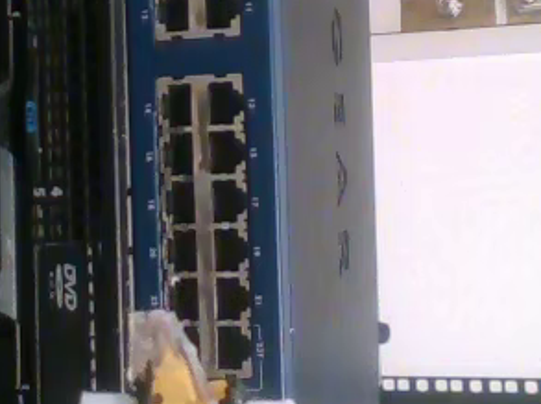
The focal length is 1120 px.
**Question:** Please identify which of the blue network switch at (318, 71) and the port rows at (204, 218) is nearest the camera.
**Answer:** port rows

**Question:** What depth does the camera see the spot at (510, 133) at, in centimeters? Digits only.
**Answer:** 332.8

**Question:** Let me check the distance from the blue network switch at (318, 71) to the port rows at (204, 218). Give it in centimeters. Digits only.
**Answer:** 8.9

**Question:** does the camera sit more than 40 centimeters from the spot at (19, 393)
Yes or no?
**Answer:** No

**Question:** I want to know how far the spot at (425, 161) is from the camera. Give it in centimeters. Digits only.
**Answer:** 328.6

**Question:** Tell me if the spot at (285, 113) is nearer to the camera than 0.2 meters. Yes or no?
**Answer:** No

